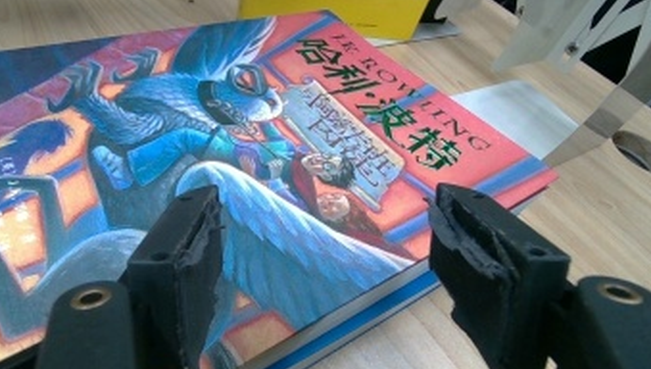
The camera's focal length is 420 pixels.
The distance between the lens and pixel (569, 312) is 0.07 m.
The nearer to the camera, of pixel (20, 210) and pixel (538, 50), is pixel (20, 210).
Of pixel (35, 248) and pixel (338, 179), nearest the camera position is pixel (35, 248).
In camera coordinates, pixel (292, 352) has a depth of 0.14 m.
Relative to the camera, pixel (267, 152) sits at a depth of 0.17 m.
The actual distance between pixel (538, 50) and pixel (35, 248) is close to 0.37 m.
